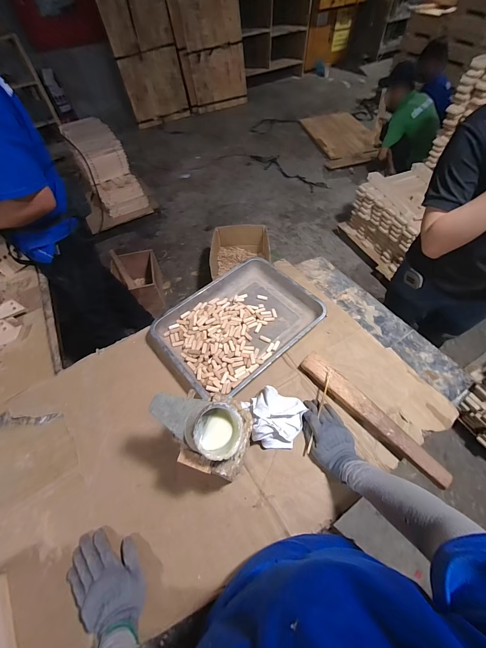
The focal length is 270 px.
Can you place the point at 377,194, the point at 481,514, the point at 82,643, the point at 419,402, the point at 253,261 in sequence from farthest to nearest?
the point at 377,194
the point at 481,514
the point at 253,261
the point at 419,402
the point at 82,643

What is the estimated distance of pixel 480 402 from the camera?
1.09 m

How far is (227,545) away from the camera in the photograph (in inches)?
19.19

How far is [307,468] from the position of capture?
55.0 centimetres

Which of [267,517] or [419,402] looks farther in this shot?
[419,402]

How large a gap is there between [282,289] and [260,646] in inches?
26.93

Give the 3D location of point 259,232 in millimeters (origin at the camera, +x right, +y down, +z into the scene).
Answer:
(111, -600, 1778)

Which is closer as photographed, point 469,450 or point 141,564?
point 141,564

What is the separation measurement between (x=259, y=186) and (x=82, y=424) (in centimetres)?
237.3

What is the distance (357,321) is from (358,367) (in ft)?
0.45

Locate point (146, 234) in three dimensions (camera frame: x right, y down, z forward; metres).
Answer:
(-0.748, -0.691, 2.099)

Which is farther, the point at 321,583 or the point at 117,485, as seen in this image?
the point at 117,485

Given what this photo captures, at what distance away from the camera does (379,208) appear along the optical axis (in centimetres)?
156.9

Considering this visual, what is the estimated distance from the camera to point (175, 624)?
0.43 meters

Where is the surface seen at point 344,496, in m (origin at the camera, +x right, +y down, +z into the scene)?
(0.193, 0.329, 0.517)

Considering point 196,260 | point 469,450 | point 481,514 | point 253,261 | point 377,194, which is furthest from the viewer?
point 196,260

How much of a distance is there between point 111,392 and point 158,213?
6.012 ft

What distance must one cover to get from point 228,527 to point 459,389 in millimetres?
584

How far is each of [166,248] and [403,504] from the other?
207.9 centimetres

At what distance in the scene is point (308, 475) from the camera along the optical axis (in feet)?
1.78

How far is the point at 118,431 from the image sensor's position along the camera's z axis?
595mm

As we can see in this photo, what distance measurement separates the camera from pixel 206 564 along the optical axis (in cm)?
47.3

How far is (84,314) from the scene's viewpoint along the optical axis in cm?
98.7
